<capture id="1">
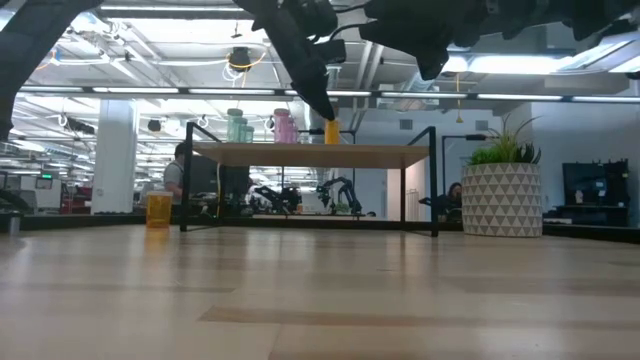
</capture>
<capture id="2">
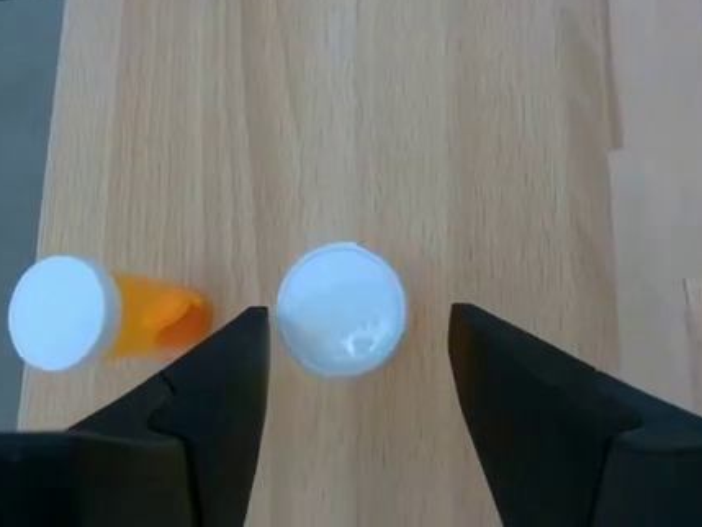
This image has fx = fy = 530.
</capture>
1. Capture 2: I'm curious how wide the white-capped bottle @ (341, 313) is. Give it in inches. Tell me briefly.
Roughly 1.0 in.
